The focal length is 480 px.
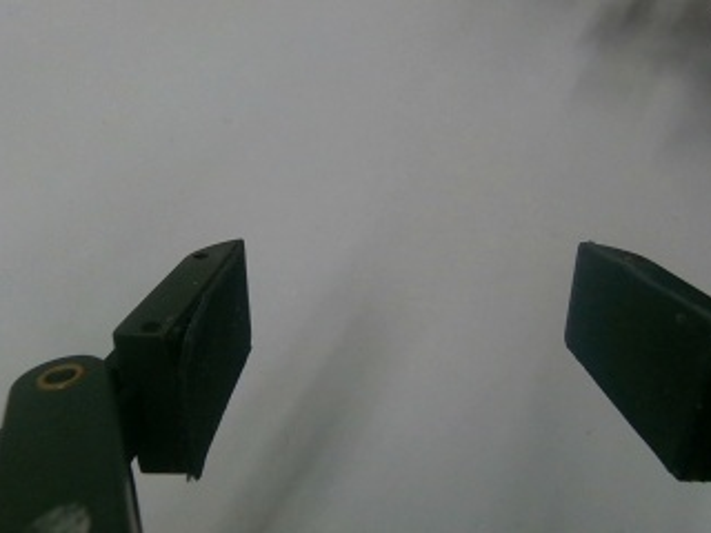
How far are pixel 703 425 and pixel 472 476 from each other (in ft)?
0.30

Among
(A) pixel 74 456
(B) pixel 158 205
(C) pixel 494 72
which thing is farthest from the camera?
(C) pixel 494 72

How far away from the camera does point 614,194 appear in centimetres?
21.5

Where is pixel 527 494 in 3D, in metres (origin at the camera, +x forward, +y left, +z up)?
(0.150, -0.054, -0.072)

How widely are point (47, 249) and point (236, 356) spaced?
0.12 m

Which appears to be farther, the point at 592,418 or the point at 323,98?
the point at 323,98

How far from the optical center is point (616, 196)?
214 mm

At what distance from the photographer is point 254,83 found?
222mm

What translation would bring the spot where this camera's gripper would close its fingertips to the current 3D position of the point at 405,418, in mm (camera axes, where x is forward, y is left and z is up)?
(46, -5, -48)

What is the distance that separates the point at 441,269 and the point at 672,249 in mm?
104

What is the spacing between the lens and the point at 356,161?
20.6cm

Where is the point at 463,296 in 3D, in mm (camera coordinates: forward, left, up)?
(181, -41, -11)

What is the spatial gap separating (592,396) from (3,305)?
0.20 m

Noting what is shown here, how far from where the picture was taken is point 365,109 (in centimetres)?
22.2

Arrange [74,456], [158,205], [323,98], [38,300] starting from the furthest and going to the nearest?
1. [323,98]
2. [158,205]
3. [38,300]
4. [74,456]

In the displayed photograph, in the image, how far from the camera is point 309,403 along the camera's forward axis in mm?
156

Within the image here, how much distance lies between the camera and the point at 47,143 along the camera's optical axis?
193 mm

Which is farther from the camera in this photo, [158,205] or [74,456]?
[158,205]

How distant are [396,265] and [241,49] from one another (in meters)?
0.13

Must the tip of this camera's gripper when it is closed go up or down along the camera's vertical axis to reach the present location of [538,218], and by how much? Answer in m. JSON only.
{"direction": "up", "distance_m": 0.022}

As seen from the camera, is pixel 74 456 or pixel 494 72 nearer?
pixel 74 456

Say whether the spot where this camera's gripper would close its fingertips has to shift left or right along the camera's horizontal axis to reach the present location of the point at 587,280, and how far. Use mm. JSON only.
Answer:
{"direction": "right", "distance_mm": 35}

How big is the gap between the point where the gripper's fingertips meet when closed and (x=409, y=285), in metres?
0.07

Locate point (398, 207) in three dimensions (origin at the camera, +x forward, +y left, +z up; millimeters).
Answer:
(198, -18, 24)

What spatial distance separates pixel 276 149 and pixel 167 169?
0.04 meters

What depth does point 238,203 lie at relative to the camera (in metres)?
0.19

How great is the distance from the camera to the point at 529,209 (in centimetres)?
20.5
